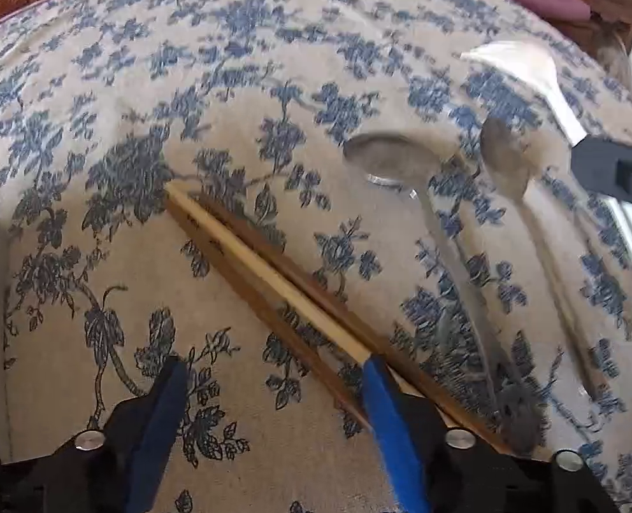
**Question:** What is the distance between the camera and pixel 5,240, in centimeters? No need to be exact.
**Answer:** Maybe 15 cm.

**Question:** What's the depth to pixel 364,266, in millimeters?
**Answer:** Somewhere near 154 mm.

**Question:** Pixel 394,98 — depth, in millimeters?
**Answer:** I'd say 215 mm.

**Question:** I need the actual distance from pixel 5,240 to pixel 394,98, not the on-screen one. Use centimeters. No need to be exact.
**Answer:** It's about 23 cm.

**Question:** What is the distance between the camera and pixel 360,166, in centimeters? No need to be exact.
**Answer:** About 18 cm.

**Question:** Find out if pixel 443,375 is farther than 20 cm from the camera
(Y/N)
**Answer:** N

